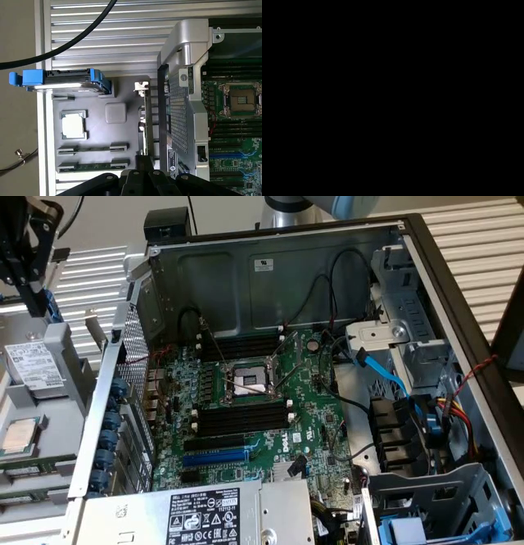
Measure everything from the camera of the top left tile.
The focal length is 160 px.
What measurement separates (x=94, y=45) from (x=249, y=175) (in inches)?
17.47

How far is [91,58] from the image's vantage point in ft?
1.219

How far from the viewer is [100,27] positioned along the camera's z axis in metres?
0.374

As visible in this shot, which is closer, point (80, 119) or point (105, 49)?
point (80, 119)

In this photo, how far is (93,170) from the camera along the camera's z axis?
1.084 feet

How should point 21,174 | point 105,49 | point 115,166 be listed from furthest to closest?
point 21,174 > point 105,49 > point 115,166

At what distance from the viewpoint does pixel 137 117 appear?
359 millimetres

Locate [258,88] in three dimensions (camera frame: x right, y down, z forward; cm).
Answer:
(27.5, -2.5, 34.3)

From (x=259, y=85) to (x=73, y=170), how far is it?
0.437 m

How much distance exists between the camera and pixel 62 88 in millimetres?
223

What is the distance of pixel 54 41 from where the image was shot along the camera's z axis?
37.5 centimetres

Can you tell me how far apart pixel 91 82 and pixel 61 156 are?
0.754 ft

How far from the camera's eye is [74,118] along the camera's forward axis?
1.134ft

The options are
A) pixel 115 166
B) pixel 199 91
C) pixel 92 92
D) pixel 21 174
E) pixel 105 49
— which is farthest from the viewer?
pixel 21 174

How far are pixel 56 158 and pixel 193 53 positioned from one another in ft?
1.138

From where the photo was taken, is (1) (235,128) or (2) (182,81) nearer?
(2) (182,81)

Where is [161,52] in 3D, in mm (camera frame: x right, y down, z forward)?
(59, -91, 307)

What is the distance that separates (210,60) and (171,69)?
11.3cm

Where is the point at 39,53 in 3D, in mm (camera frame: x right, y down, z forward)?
(-211, -107, 370)

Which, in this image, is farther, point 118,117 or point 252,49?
point 252,49

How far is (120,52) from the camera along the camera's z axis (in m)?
0.371

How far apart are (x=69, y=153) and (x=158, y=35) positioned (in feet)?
1.076

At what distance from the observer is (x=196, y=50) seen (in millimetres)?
201
